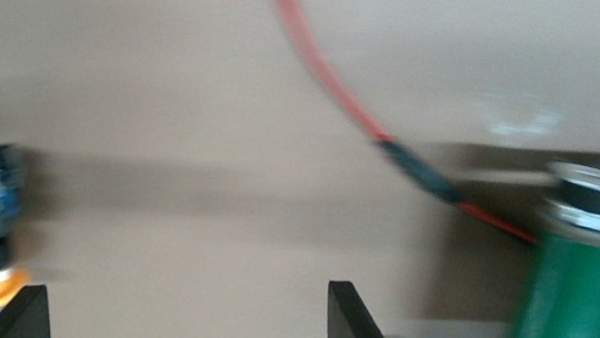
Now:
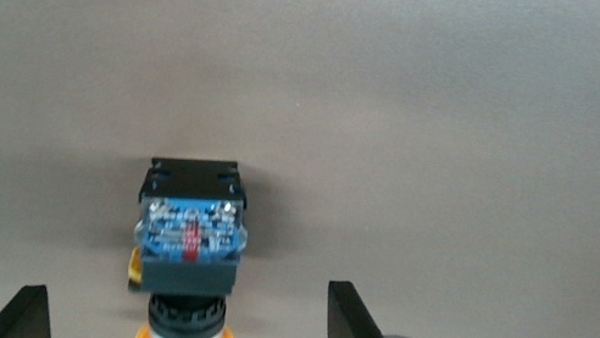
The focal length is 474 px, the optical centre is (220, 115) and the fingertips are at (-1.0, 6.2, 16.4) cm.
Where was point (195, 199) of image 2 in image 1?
out of view
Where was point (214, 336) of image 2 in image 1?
[1, 269]
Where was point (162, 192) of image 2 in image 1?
out of view
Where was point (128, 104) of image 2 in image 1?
out of view
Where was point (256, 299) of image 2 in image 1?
[52, 252]
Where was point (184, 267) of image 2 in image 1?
out of view
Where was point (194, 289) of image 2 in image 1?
out of view
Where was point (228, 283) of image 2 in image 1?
[1, 226]
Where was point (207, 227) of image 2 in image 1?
out of view
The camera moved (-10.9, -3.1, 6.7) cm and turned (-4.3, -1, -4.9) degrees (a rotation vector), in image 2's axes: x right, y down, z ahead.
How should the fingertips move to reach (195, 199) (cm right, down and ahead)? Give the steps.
Match in image 1: out of view, so can't triangulate
Depth ≈ 15.2 cm
Right of the camera = (x − centre x) × depth ÷ focal length = (195 − 220) × 15.2 ÷ 474 = -0.8 cm
Down from the camera = (y − centre y) × depth ÷ focal length = (199 − 115) × 15.2 ÷ 474 = 2.7 cm
From the fingertips = (right, down, depth) − fingertips = (-0.8, 2.7, 15.2) − (-1.0, 6.2, 16.4) = (0.2, -3.5, -1.2) cm
Is that point where the fingertips would close? no
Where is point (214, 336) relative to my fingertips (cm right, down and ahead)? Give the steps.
Match in image 1: (1, 269)
Lens distortion: small
Corrected for the turn = (1, 269) rotated by (4.3, 1, 4.9) degrees = (5, 211)
Parallax in x = 5 − 214 = -209 px
Pixels from centre = 5 − 220 = -215 px
Depth = (focal length × move right − pixels from centre × move ahead) ÷ parallax = (474 × (-10.9) − (-215) × 6.7) ÷ (-209) = (-5166.6 − (-1440.5)) ÷ (-209) = -3726.1 ÷ (-209) = 17.8 cm
Right of the camera = (x − centre x) × depth ÷ focal length = (214 − 220) × 17.8 ÷ 474 = -0.2 cm
Down from the camera = (y − centre y) × depth ÷ focal length = (336 − 115) × 17.8 ÷ 474 = 8.3 cm
From the fingertips = (right, down, depth) − fingertips = (-0.2, 8.3, 17.8) − (-1.0, 6.2, 16.4) = (0.8, 2.1, 1.4) cm
Is that point where the fingertips would close? no
